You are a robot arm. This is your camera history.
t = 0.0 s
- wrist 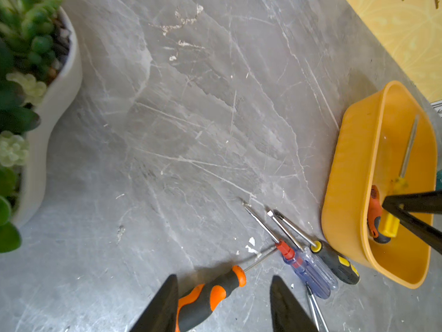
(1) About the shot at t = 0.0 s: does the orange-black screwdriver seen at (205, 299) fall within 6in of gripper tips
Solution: Yes.
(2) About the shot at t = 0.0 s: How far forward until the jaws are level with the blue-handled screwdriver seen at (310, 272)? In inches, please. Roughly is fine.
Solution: 4in.
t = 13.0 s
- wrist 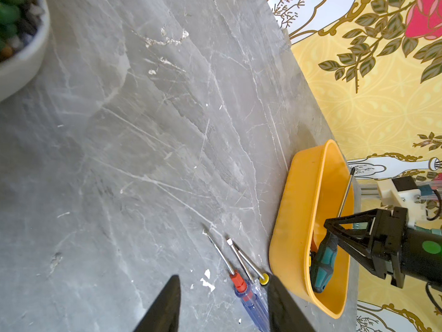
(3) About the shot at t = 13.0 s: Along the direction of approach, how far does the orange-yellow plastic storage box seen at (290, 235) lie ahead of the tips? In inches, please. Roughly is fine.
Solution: 6in.
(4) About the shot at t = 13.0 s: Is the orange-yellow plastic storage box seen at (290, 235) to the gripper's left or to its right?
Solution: Right.
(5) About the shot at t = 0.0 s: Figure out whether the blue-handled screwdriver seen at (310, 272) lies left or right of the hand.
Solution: Right.
